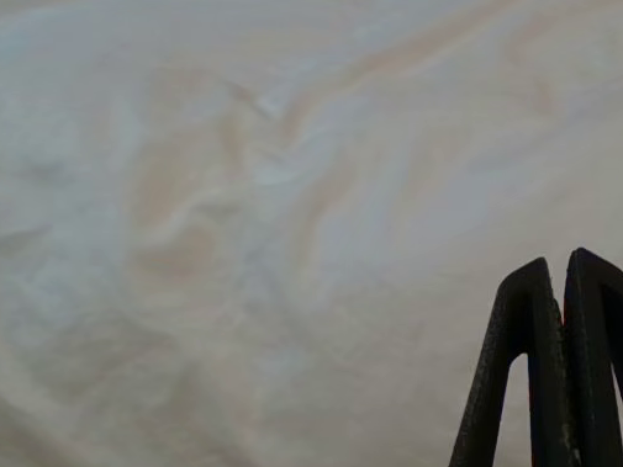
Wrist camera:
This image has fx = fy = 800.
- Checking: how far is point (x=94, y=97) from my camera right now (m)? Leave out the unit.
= 0.481
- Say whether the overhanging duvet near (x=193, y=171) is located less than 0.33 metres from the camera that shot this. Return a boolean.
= False
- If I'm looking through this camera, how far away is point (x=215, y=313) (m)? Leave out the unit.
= 0.395
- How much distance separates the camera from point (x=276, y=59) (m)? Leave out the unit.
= 0.499
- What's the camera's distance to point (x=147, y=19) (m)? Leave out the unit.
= 0.559
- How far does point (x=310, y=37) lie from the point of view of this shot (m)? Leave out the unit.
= 0.521
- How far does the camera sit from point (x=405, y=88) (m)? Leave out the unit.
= 0.449
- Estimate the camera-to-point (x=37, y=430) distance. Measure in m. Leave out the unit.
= 0.430
